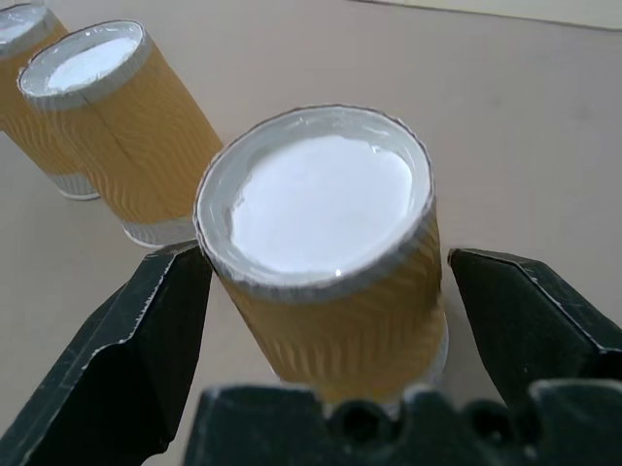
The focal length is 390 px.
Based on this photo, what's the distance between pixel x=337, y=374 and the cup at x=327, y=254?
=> roughly 3.3 centimetres
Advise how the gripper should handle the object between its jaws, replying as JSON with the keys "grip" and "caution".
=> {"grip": "close both jaws gently and evenly on its sides", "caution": "avoid squeezing hard, as the ribbed wall may crush"}
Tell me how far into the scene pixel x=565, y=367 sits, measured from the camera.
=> roughly 6.2 centimetres
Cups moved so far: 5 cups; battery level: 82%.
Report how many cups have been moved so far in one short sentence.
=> So far, 5 cups have been moved.
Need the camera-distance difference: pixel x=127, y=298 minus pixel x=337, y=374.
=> roughly -2.6 centimetres
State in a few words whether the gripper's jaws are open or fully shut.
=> Open, around an object
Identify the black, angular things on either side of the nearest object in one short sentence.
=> They are the fingers of the gripper.
